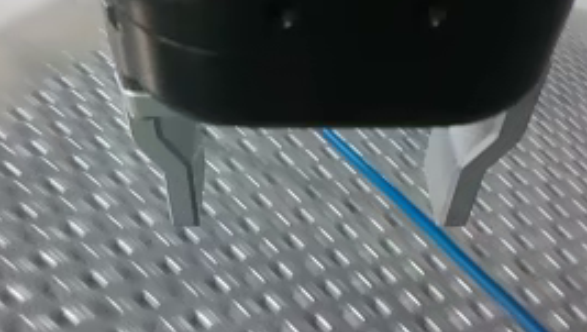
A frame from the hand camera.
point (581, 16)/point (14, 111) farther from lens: point (581, 16)
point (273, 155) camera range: 335 mm
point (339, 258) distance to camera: 279 mm
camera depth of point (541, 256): 316 mm
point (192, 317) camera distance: 233 mm
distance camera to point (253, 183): 311 mm
